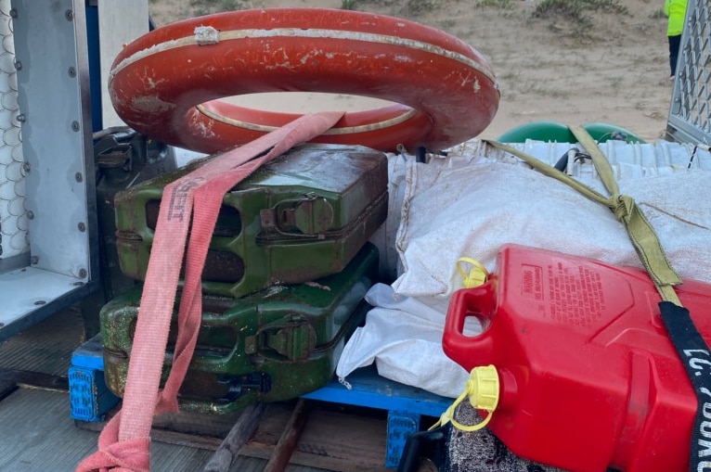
What distance separates the red fuel can handle @ (458, 320) from the camera? Roughly is fine.
Answer:
1.3 meters.
how far the yellow spout cap @ (477, 397) from the orange life buoy @ (303, 61)
Roughly is fine.
Answer:
0.7 meters.
How far back from the yellow spout cap @ (477, 397) is the orange life buoy @ (303, 61) along the optical axis? Roughly is fine.
Answer:
0.4 meters.
I need to know: is the surface at (710, 225) nearer the camera than the surface at (18, 45) is? Return a boolean.
Answer:
True
Camera-to-green jerry can @ (254, 339) range? Roughly is fine.
Answer:
1.4 meters.
